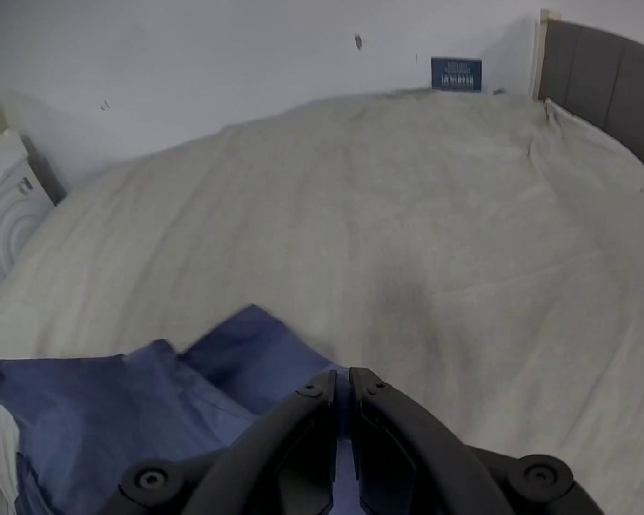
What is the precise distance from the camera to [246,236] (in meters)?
0.346

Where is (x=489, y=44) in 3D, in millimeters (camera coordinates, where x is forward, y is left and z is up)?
(544, -513, 688)

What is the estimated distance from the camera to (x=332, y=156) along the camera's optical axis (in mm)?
446

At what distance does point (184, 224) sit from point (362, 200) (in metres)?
0.287

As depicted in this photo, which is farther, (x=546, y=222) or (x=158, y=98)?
(x=158, y=98)

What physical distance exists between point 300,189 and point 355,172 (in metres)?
0.089

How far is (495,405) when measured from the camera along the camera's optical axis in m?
0.158

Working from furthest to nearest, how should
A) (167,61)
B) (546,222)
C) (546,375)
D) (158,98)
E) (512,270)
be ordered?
(158,98) > (167,61) > (546,222) > (512,270) > (546,375)

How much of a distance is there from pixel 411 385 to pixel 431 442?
0.153 m

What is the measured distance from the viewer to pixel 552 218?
250 mm

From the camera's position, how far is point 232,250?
333mm

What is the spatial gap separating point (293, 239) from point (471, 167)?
288 mm

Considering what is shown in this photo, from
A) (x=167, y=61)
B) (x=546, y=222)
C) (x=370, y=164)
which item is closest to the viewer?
(x=546, y=222)

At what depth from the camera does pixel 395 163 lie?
0.388 m

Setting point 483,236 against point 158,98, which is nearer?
point 483,236

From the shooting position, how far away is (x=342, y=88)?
2.384ft

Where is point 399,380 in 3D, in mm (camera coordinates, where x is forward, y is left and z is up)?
(195, -61, -101)

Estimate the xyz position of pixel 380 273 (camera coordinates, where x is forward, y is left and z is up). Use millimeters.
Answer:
(264, -59, -17)

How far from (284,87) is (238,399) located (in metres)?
0.848

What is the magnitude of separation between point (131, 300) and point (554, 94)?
108.4 cm

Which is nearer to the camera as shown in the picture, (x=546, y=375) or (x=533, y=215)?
(x=546, y=375)

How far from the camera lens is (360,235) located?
303 mm

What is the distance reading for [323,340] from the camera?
0.761ft
